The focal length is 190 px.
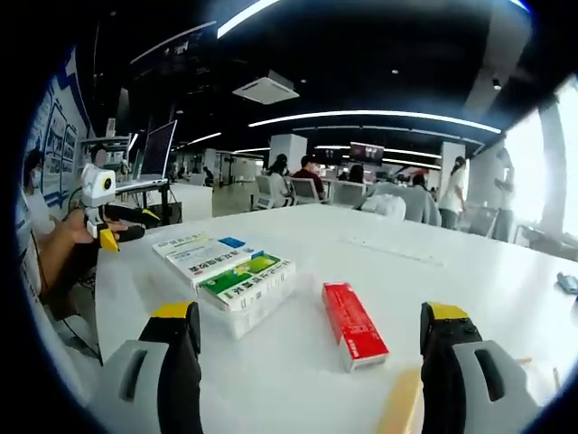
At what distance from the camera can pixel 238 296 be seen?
168mm

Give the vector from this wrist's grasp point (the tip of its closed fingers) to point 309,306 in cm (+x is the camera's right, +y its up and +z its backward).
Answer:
(-0.9, -6.5, -12.3)

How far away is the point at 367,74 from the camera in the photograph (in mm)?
2487

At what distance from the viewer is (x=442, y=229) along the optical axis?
2.722ft

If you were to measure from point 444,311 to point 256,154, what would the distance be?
5878mm

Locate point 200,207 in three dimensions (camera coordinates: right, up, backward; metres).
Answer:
(-1.189, 0.144, -1.898)

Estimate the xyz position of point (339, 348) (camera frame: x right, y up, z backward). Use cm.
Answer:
(3.4, -13.8, -17.1)

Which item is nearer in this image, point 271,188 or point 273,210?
point 273,210

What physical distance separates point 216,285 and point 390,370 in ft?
0.669

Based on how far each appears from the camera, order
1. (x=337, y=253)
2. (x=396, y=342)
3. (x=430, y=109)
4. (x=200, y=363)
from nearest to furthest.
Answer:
(x=200, y=363), (x=396, y=342), (x=337, y=253), (x=430, y=109)

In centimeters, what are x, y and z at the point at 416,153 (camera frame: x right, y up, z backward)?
(328.9, 202.3, -485.7)

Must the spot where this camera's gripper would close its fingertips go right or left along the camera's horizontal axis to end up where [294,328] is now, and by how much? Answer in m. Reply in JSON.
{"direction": "left", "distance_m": 0.027}

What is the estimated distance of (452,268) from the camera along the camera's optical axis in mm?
382

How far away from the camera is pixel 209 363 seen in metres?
0.130

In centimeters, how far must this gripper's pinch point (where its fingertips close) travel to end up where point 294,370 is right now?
9.3

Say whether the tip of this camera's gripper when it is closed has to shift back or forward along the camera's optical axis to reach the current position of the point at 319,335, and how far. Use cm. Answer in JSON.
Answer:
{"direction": "forward", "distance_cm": 6.6}

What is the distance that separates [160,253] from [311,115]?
190.70 inches

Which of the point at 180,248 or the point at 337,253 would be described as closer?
the point at 180,248

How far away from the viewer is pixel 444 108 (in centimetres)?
281.2

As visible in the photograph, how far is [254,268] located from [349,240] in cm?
38.9

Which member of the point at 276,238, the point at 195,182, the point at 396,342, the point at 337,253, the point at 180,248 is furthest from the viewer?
the point at 195,182

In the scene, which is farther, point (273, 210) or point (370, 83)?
point (370, 83)

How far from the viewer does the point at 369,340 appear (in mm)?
158

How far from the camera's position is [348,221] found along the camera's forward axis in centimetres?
81.3

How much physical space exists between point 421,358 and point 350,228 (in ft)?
1.893

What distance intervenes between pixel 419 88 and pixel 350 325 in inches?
156.16

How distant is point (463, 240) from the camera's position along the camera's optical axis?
641 mm
